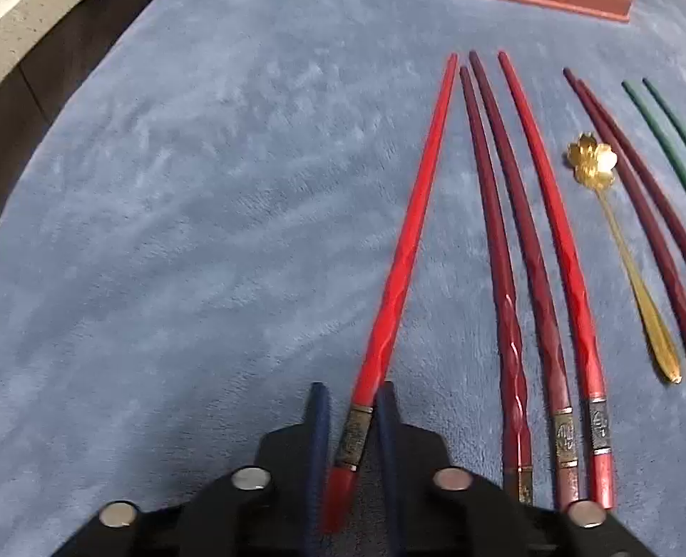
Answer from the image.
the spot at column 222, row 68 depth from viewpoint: 225 millimeters.
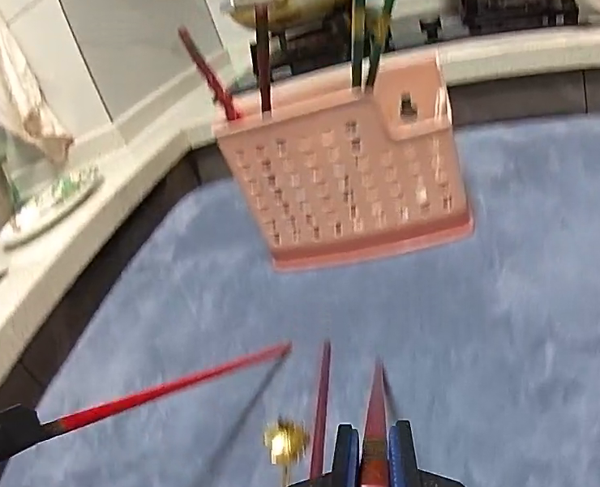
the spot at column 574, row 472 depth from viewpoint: 211 millimeters.
